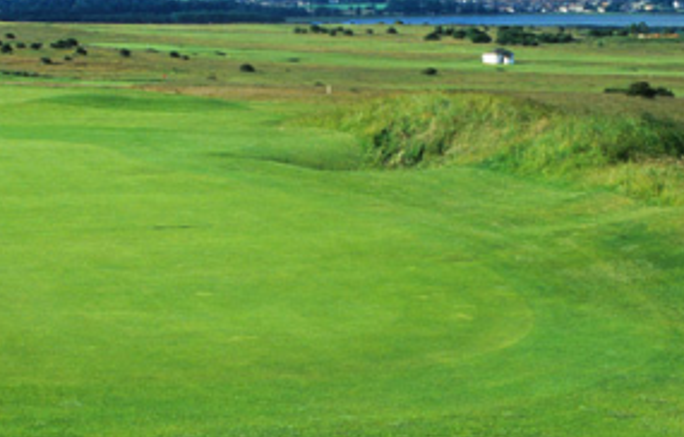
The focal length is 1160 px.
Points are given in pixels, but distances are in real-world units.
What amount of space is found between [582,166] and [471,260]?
24.7ft

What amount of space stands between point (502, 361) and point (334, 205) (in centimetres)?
758

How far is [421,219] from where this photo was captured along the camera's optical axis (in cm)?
1667

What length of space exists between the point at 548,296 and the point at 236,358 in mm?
4525

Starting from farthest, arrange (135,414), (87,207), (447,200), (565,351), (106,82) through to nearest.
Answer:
1. (106,82)
2. (447,200)
3. (87,207)
4. (565,351)
5. (135,414)

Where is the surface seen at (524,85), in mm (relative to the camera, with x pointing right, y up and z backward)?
(10953, 8003, -73103)

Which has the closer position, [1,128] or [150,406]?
[150,406]

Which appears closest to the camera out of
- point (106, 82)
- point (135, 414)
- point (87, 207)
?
point (135, 414)

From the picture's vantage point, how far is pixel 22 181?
17778mm

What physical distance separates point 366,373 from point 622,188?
1097cm

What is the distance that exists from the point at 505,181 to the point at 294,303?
1033 centimetres

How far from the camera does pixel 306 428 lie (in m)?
7.91

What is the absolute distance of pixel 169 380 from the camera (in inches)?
340

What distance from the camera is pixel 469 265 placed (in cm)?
1377

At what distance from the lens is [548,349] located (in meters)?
10.4

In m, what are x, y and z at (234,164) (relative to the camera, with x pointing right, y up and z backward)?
(-1.97, 0.98, -21.11)

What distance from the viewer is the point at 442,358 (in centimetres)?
983

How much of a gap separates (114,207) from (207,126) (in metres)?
14.1

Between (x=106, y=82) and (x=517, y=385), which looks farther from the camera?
(x=106, y=82)

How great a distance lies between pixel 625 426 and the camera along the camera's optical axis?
8.51 m

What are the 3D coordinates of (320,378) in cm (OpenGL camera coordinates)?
(-17, -125, -903)

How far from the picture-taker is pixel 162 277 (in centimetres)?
1202

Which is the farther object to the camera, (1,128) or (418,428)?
(1,128)
